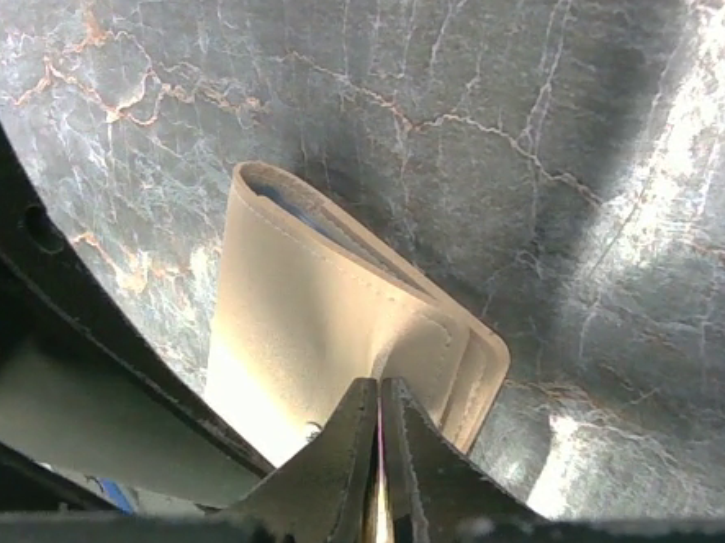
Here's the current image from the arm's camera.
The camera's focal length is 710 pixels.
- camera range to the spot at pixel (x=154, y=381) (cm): 13.8
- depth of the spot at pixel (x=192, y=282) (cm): 23.2
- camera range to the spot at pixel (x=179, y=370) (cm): 26.1
